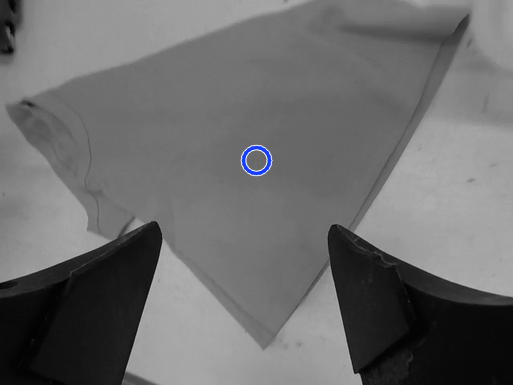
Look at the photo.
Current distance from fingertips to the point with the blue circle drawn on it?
0.219 m.
